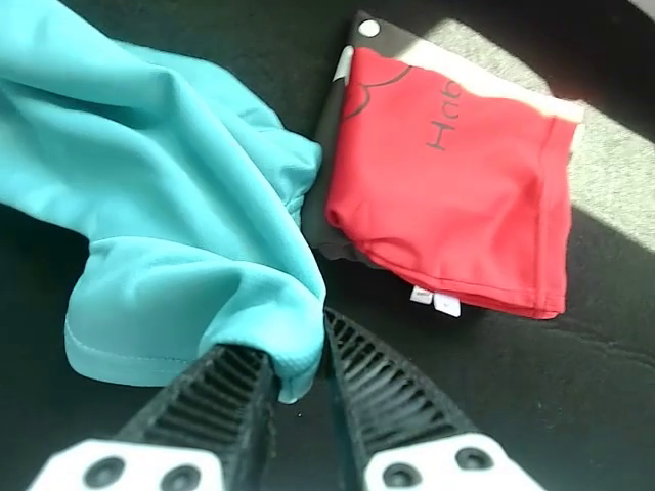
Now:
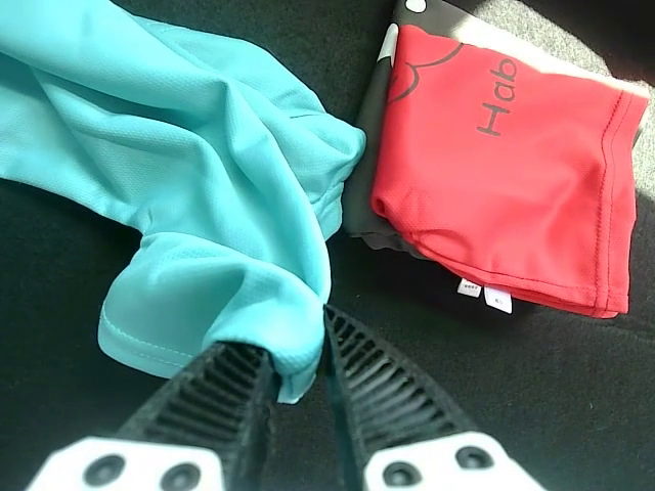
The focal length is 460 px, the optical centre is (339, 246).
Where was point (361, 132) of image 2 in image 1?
[319, 147]
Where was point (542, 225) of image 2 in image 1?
[486, 234]
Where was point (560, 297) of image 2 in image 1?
[503, 300]
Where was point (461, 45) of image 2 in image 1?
[409, 67]
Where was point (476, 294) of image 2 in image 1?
[428, 300]
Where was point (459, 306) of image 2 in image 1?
[412, 313]
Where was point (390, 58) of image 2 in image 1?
[344, 79]
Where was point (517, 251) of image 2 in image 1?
[463, 258]
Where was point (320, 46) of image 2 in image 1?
[279, 66]
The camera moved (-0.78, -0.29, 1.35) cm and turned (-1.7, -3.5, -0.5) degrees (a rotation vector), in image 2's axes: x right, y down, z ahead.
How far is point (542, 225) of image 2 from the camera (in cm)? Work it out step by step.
Match in image 1: (486, 234)
Lens distortion: small
Corrected for the turn = (486, 234) rotated by (1.7, 3.5, 0.5) degrees = (518, 221)
Parallax in x = 518 - 542 = -24 px
Pixels from centre = 518 - 339 = 179 px
Depth = (focal length * move right - pixels from centre * move ahead) / parallax = (460 * (-0.78) - 179 * 1.35) / (-24) = (-358.8 - 241.65) / (-24) = -600.45 / (-24) = 25.0 cm
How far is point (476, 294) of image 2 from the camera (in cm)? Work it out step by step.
Match in image 1: (428, 300)
Lens distortion: small
Corrected for the turn = (428, 300) rotated by (1.7, 3.5, 0.5) degrees = (457, 288)
Parallax in x = 457 - 476 = -19 px
Pixels from centre = 457 - 339 = 118 px
Depth = (focal length * move right - pixels from centre * move ahead) / parallax = (460 * (-0.78) - 118 * 1.35) / (-19) = (-358.8 - 159.3) / (-19) = -518.1 / (-19) = 27.3 cm
